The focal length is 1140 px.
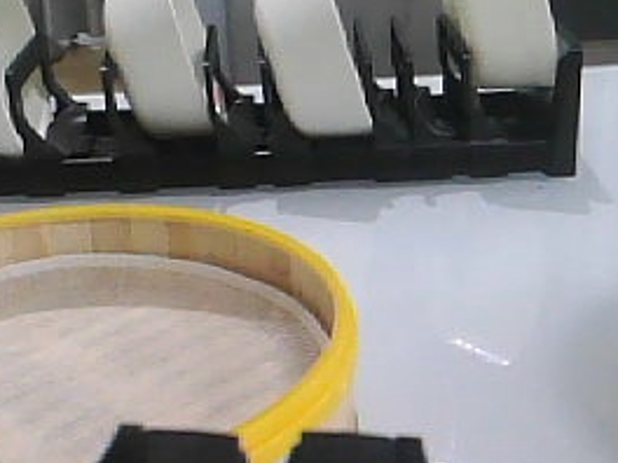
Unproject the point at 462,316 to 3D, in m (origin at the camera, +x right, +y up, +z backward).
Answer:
(0.072, -0.040, -0.544)

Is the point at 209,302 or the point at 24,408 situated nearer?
the point at 24,408

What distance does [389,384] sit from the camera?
490 mm

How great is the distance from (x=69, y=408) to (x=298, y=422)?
0.12 metres

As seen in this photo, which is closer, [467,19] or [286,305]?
[286,305]

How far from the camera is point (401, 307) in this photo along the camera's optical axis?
1.818 feet

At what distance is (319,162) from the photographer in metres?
0.70

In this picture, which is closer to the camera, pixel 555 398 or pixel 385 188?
pixel 555 398

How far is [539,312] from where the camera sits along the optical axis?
54.6cm

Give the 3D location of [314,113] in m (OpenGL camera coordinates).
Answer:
(0.003, 0.070, -0.685)

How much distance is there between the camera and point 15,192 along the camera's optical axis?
0.70 m

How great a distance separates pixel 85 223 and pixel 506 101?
0.31 metres

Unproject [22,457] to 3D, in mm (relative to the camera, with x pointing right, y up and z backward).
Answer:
(-101, -80, -402)

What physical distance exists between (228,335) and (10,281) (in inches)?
4.19

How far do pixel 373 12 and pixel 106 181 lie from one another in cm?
89.1

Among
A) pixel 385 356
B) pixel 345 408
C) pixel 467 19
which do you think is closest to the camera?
pixel 345 408

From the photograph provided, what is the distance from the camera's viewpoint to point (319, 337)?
44.3 cm

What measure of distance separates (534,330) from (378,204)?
0.17 metres

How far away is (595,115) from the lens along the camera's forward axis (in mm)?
812

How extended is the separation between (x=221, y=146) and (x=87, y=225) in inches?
7.65

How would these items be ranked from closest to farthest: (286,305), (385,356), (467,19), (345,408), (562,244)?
1. (345,408)
2. (286,305)
3. (385,356)
4. (562,244)
5. (467,19)

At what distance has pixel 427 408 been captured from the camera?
1.551 ft

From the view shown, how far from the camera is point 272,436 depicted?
348mm
